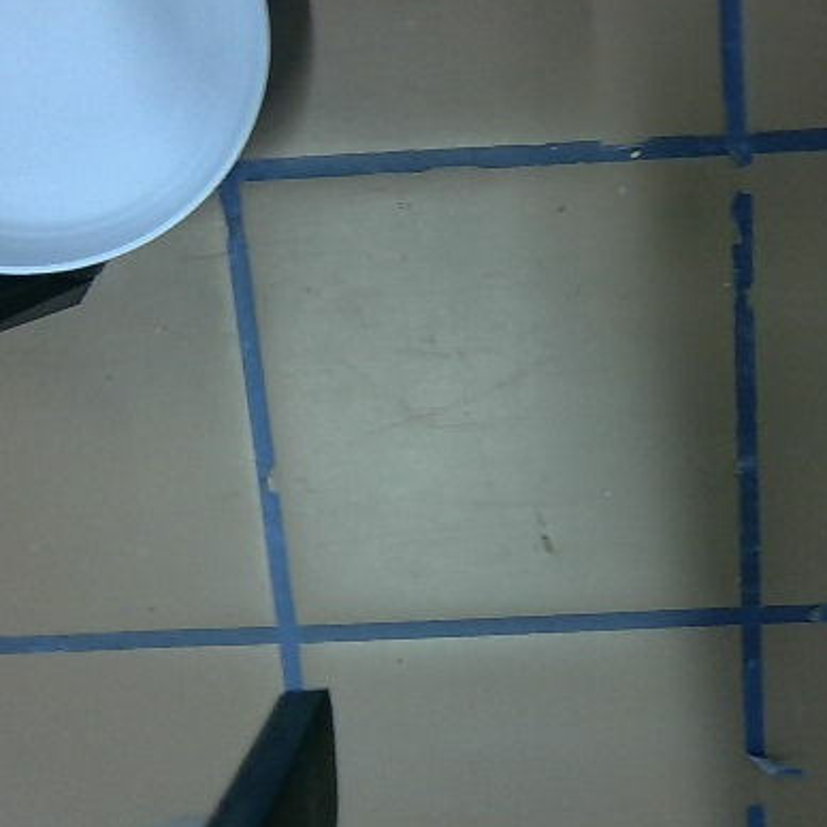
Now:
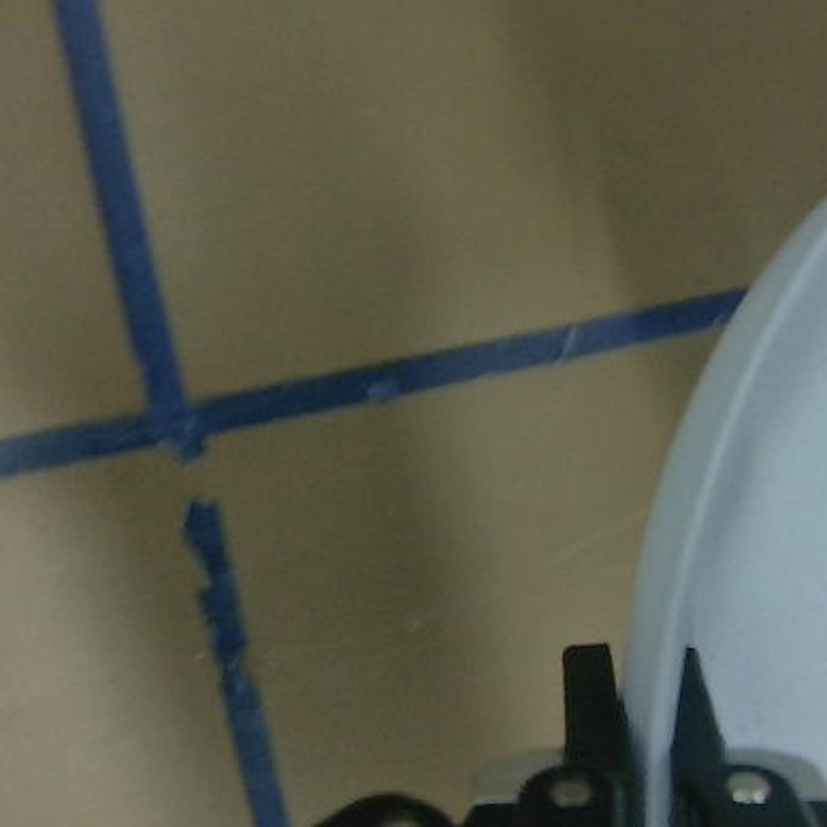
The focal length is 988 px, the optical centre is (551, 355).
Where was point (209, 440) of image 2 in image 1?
[754, 157]
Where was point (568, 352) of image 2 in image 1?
out of view
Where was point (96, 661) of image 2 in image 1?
[668, 277]
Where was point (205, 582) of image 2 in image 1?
[738, 240]
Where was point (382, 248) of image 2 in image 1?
out of view
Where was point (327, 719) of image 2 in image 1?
[783, 344]
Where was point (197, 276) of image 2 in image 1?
[768, 60]
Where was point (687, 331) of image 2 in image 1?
out of view
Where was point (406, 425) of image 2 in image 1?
out of view
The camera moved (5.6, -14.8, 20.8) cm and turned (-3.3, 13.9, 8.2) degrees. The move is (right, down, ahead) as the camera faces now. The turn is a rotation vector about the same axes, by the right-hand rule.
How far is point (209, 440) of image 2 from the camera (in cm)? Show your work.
Match in image 1: (754, 157)
Lens distortion: small
Corrected for the turn = (754, 157) rotated by (3.3, -13.9, -8.2) degrees = (479, 91)
Disparity in y = 91 - 440 = -349 px
Pixels from centre = 91 - 355 = -264 px
Depth = (focal length * move down - pixels from centre * move ahead) / disparity = (988 * (-14.8) - (-264) * 20.8) / (-349) = (-14622.4 - (-5491.2)) / (-349) = -9131.2 / (-349) = 26.2 cm
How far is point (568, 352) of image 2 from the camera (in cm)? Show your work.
Match in image 1: out of view, so can't triangulate
Depth by eye ~ 27.8 cm
